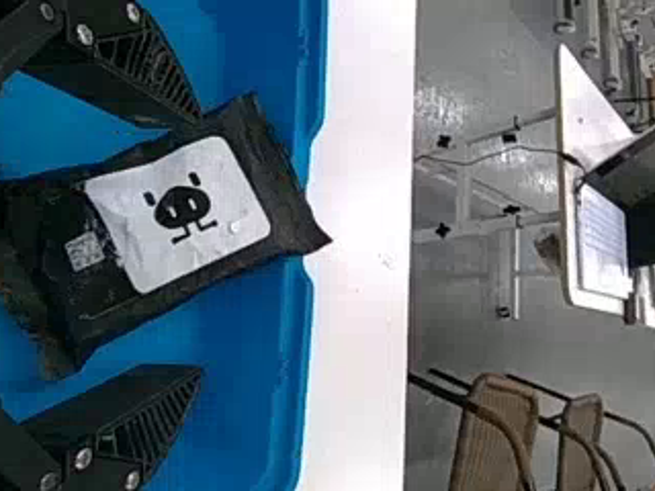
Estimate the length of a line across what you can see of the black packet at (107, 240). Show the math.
Real span ≈ 14.0 cm
Opposite edges: (0, 295), (284, 151)
Span in the image = √((284 − 0)² + (295 − 151)²) = 318 px
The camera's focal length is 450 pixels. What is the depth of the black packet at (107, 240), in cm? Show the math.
Depth = focal length × real span / span in the image = 450 × 14.0 / 318 = 19.8 cm
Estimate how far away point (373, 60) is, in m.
0.411
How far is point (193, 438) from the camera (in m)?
0.256
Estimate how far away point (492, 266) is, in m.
2.145
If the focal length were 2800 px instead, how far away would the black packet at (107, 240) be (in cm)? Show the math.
Depth = focal length × real span / span in the image = 2800 × 14.0 / 318 = 123.3 cm
